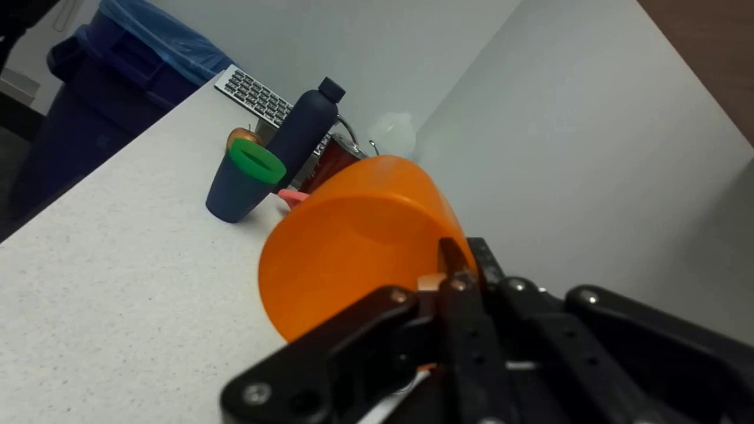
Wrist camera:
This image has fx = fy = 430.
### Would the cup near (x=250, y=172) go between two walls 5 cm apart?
No.

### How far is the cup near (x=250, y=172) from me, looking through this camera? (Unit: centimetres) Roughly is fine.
54

